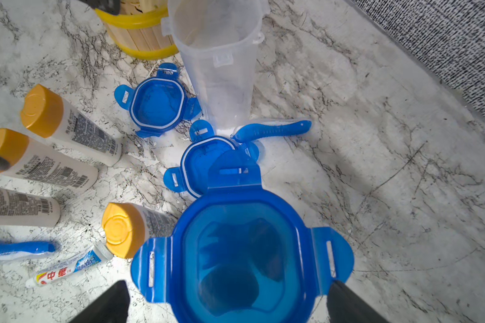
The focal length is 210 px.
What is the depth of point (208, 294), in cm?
10.4
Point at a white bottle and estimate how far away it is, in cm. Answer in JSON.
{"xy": [52, 118], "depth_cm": 19.1}
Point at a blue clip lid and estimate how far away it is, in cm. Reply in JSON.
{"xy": [186, 177], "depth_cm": 27.5}
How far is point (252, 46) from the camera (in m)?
0.169
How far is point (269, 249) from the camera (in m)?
0.105
